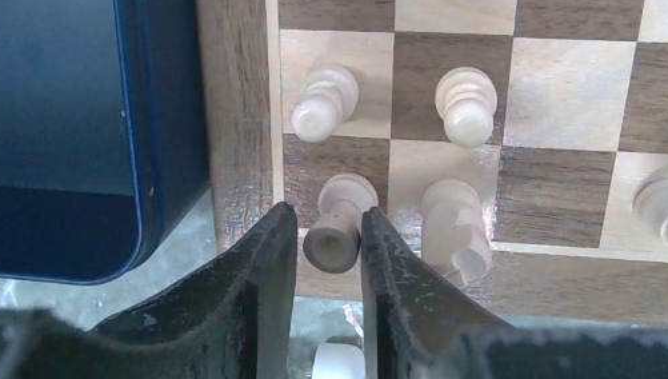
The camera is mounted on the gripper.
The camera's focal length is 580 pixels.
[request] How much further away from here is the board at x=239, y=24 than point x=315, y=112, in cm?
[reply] 2.2
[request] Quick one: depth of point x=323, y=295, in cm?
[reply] 18.6
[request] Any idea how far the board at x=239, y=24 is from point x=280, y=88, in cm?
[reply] 2.0
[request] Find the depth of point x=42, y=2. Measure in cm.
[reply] 18.3
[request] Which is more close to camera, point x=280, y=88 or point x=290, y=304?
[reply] point x=290, y=304
